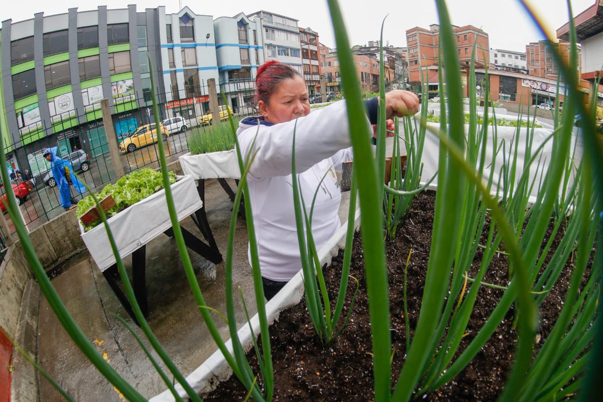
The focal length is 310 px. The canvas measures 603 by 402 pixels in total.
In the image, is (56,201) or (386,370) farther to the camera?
(56,201)

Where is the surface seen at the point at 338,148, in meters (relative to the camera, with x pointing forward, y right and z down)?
(0.71, 0.08, -0.12)

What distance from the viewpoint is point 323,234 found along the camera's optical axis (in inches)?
43.8

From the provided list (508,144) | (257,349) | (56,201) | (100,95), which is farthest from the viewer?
(100,95)

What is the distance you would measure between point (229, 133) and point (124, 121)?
14288 mm

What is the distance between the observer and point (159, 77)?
16797mm

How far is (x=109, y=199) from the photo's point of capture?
1721 mm

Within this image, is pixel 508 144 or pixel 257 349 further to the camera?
pixel 508 144

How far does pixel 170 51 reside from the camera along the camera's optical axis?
17.6 m

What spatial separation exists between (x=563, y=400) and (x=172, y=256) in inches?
109

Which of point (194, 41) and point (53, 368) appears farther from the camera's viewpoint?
point (194, 41)

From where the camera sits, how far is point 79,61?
49.2ft

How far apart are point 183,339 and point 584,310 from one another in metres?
1.86

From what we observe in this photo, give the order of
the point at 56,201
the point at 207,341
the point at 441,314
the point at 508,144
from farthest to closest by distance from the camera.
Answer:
the point at 56,201 > the point at 508,144 > the point at 207,341 > the point at 441,314

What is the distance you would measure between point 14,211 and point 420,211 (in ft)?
3.37

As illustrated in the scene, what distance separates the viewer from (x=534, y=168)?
7.87 feet

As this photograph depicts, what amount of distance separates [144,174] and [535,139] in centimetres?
281

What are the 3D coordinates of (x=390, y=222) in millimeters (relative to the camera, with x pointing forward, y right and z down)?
(891, 253, 62)

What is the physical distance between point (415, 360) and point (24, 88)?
19350 mm

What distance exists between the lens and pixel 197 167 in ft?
9.35

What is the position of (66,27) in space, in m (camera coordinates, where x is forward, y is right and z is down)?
(14.68, -11.02, -8.12)

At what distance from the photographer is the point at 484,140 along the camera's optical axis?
37cm

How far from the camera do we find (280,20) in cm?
2483
